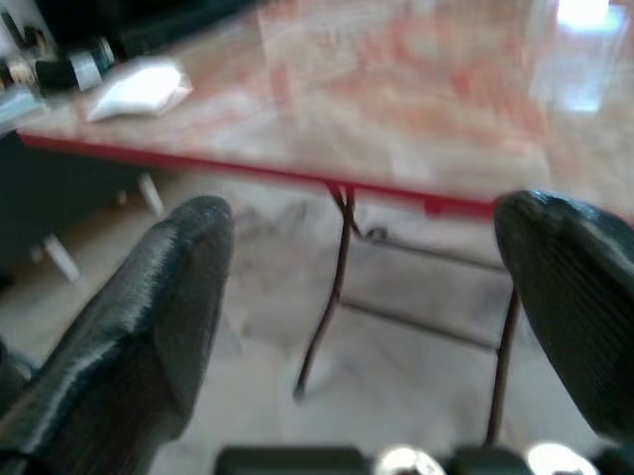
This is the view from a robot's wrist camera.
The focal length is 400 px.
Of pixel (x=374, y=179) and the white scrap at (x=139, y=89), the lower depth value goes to pixel (x=374, y=179).
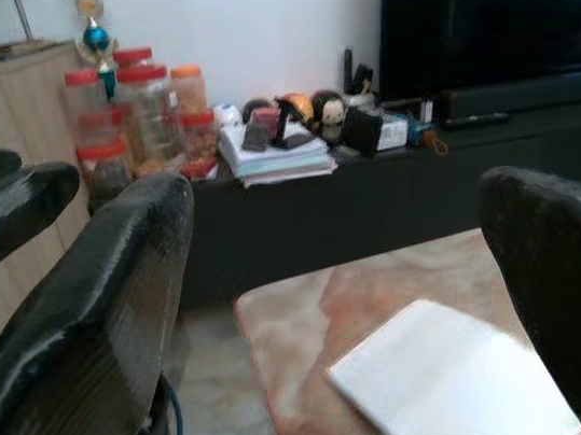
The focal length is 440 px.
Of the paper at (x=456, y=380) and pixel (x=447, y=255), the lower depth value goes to the paper at (x=456, y=380).
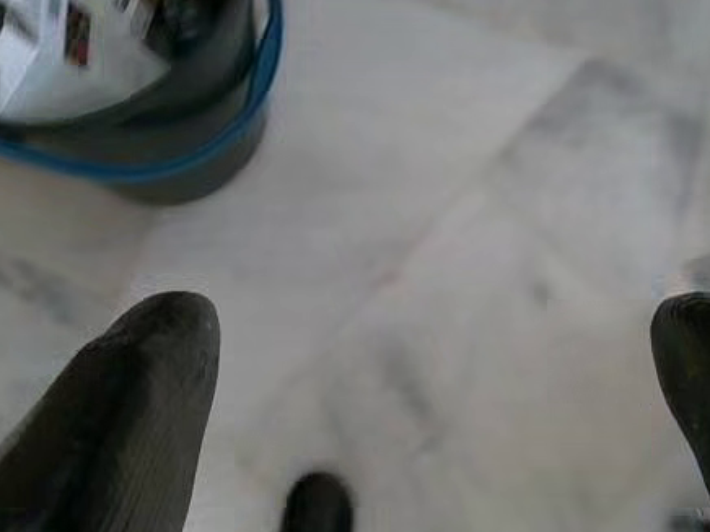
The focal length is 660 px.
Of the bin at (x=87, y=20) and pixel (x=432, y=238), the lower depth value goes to the bin at (x=87, y=20).
